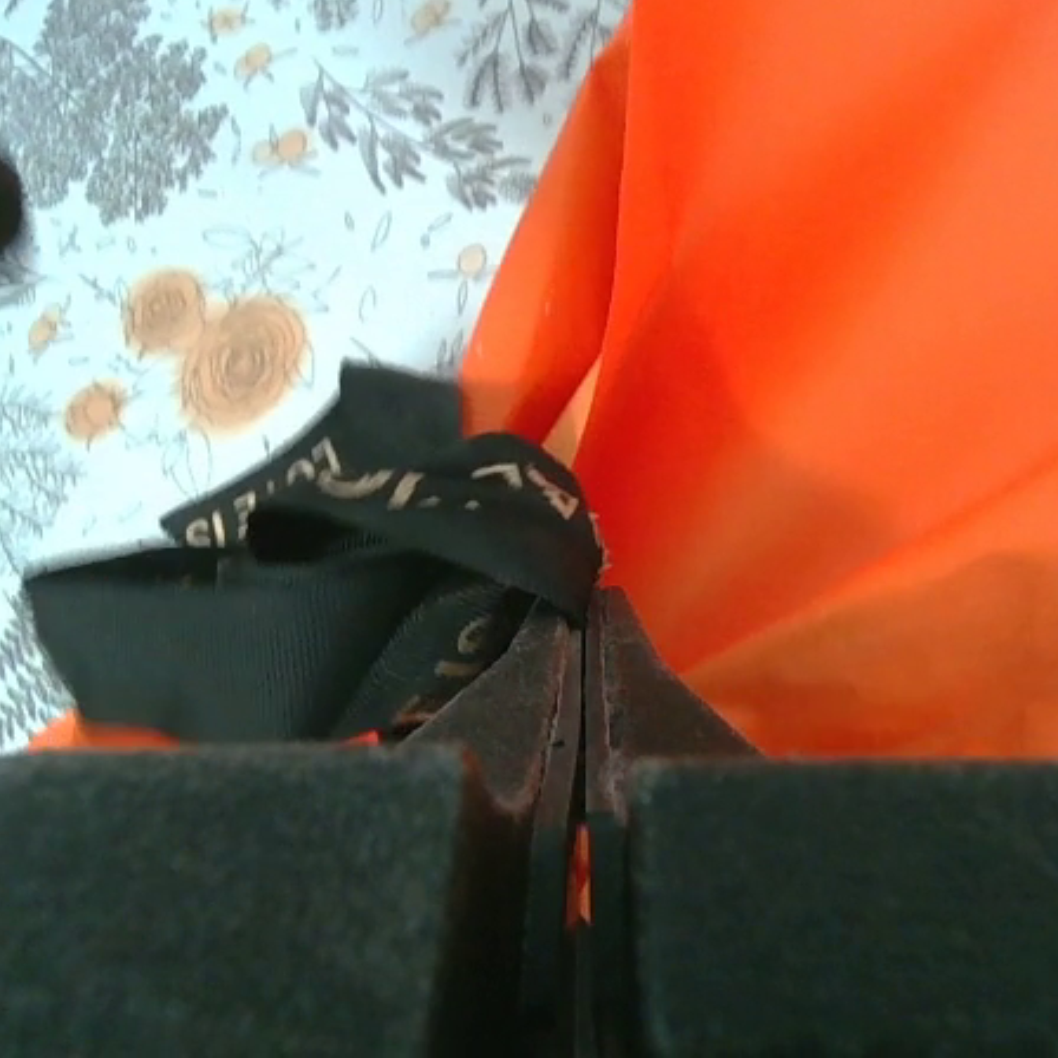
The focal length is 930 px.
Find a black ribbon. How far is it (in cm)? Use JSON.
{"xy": [345, 584], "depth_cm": 12.6}
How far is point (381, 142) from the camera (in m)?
0.291
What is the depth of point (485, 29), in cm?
29.3
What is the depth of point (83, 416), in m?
0.294
